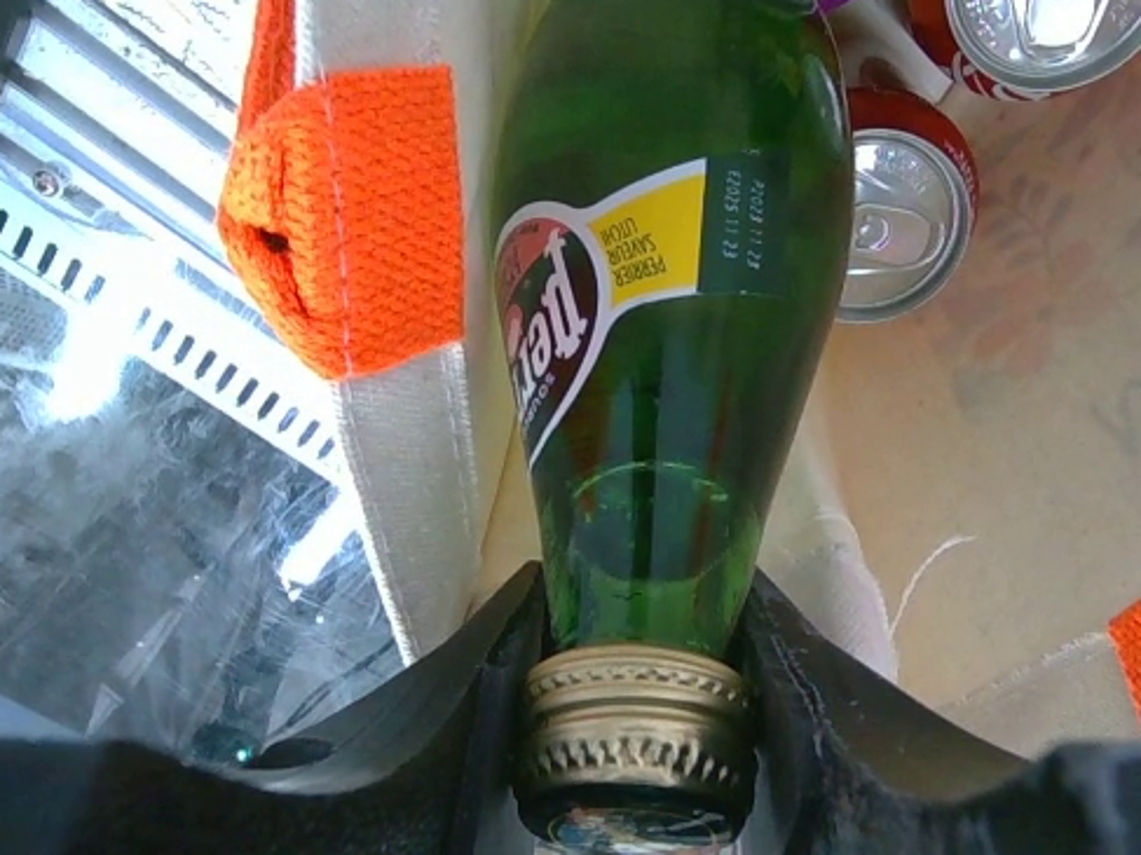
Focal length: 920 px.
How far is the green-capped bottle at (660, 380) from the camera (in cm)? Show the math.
True size ≈ 4.3 cm
Opposite edges: (511, 380), (809, 380)
Size in the image = 809 - 511 = 298 px
Distance = focal length * true size / size in the image = 920 * 4.3 / 298 = 13.3 cm
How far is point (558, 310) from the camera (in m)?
0.128
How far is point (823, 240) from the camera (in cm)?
13.7
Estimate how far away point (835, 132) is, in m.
0.144
